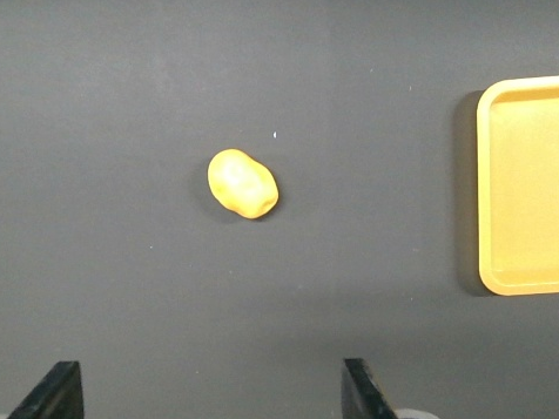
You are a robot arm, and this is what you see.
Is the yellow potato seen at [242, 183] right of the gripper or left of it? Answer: Right.
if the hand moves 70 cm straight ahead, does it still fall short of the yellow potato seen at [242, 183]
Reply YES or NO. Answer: NO.
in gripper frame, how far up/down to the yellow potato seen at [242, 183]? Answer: 7.0 cm up.
